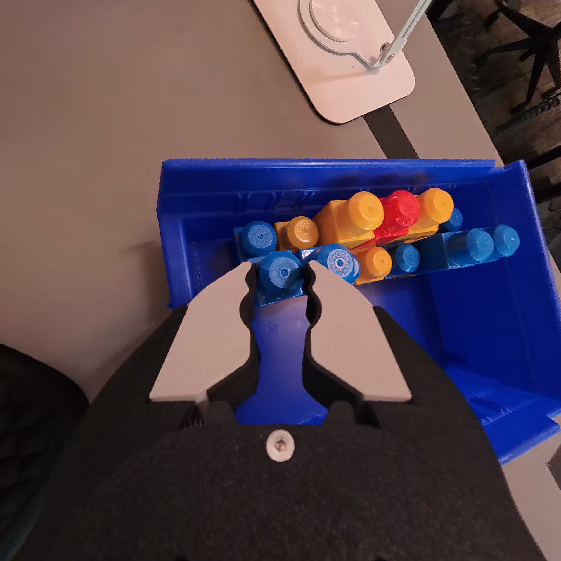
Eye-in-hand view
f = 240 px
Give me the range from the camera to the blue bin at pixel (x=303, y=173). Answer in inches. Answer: 5.7 in
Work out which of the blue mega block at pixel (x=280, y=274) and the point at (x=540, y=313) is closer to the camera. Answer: The blue mega block at pixel (x=280, y=274)
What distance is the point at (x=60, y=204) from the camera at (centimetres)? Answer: 18.8 cm
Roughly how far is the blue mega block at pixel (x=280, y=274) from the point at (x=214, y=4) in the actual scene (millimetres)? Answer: 314 mm
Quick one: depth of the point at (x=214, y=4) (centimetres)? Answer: 24.5 cm
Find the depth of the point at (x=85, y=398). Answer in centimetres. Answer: 17.8 cm
